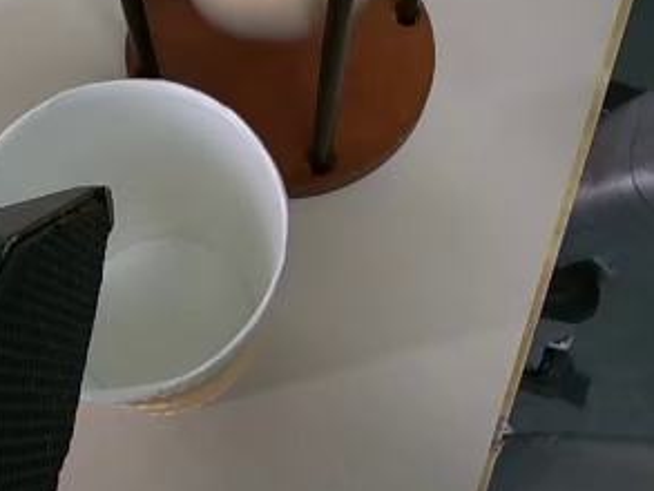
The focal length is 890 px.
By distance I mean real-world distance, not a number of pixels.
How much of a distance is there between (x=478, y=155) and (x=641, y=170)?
0.28 metres

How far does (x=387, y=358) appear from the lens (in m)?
0.28

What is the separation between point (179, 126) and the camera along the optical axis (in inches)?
8.24

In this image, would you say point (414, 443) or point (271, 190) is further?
point (414, 443)

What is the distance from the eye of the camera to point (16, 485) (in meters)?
0.08

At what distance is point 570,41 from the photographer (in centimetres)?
31.1

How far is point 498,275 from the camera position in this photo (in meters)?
0.28

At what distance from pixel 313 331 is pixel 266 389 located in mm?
23

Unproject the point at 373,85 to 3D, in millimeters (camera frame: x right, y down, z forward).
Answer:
(16, -54, 294)

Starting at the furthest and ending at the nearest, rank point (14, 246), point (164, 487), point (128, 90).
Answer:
point (164, 487) > point (128, 90) > point (14, 246)

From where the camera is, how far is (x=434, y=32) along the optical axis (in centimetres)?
30.2

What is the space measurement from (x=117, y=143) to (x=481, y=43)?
0.15 m

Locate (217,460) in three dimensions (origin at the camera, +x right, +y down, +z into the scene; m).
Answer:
(-0.032, 0.062, 0.264)

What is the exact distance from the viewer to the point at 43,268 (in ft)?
0.28

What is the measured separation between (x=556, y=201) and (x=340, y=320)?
8.2 centimetres

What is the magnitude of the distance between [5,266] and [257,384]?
0.20m

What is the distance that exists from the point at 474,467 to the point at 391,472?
0.02 metres

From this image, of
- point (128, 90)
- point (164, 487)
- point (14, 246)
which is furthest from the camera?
point (164, 487)

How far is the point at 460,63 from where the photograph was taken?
0.31m

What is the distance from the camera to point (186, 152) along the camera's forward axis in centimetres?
22.1

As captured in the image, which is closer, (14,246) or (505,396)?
(14,246)

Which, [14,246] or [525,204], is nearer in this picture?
[14,246]

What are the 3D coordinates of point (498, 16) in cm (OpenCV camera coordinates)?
(6.2, -8.3, 31.3)
